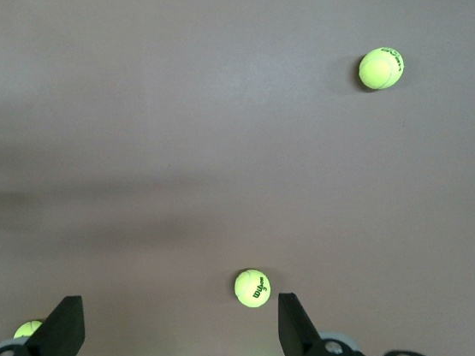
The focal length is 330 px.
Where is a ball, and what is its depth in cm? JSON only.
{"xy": [382, 66], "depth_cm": 53.3}
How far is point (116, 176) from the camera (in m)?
0.640
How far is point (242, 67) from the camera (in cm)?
59.5
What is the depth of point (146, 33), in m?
0.590
